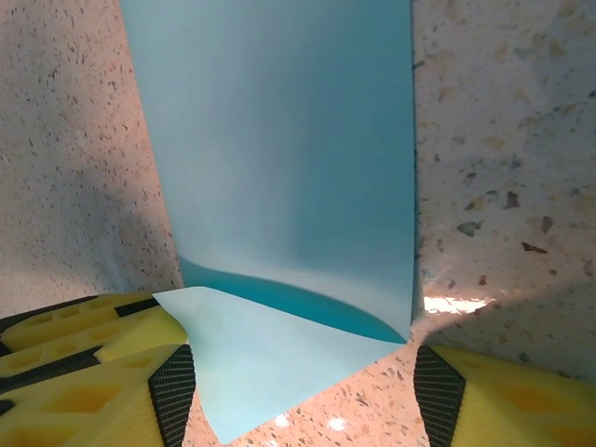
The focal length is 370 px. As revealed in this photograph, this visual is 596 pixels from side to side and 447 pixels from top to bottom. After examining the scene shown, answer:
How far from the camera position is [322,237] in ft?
0.326

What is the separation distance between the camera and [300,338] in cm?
11.8

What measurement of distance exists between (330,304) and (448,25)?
0.073 m

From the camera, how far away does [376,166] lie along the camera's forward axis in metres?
0.083

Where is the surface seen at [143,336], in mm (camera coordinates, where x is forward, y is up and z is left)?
(130, -39, 56)

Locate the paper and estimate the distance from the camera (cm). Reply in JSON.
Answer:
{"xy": [278, 141], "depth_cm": 9.8}

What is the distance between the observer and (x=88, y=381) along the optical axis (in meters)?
0.070

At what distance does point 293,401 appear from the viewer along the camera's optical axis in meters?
0.130

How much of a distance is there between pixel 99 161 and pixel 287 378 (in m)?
0.125

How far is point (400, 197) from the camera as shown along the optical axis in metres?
0.082

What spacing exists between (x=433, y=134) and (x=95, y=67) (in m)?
0.133

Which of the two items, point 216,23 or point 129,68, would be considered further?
point 129,68

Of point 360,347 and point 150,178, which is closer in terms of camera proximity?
point 360,347

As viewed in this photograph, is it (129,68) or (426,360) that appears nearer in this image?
(426,360)

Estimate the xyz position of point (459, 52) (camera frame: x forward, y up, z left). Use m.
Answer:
(0.066, 0.032, -0.029)

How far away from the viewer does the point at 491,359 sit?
0.078m

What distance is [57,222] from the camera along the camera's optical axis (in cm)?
22.1

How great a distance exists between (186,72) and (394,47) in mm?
67
